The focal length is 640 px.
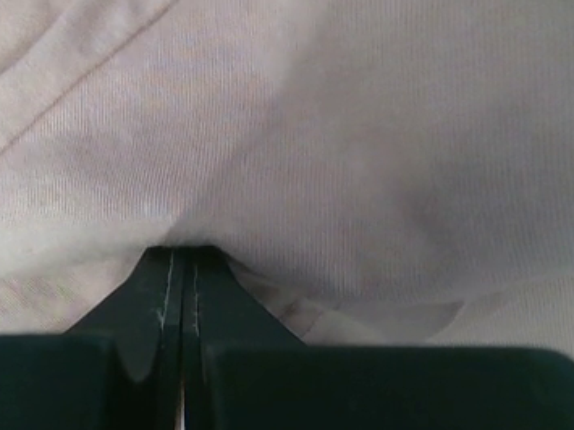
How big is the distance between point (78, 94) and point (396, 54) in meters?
0.071

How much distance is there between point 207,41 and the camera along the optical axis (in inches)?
5.30

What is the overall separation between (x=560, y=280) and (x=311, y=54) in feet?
0.239

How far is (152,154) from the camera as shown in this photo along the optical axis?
139 millimetres

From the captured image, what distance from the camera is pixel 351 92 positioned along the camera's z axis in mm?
135

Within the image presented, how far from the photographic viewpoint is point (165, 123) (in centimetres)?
13.8

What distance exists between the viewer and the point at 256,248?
140mm

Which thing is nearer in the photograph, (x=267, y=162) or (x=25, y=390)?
(x=25, y=390)

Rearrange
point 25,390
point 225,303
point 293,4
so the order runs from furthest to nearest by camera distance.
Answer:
point 293,4, point 225,303, point 25,390

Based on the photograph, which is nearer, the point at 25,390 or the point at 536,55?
the point at 25,390

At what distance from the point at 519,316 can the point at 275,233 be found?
0.058 metres

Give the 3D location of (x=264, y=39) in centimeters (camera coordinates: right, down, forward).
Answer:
(-0.5, -3.7, 13.3)

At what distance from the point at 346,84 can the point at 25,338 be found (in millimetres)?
109

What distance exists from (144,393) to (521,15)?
113mm

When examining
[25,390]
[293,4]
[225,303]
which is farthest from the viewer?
[293,4]

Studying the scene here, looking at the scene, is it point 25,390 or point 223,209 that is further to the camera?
point 223,209

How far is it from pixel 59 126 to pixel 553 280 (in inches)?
4.55

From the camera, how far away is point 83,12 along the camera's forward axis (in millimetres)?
137

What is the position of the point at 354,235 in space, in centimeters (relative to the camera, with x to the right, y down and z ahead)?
(1.4, 0.4, 14.2)

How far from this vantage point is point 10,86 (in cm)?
14.5

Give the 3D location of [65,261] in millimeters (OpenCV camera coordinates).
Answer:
(-53, 11, 148)

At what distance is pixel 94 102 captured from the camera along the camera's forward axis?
14.0cm

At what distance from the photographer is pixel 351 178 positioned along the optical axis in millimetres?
140
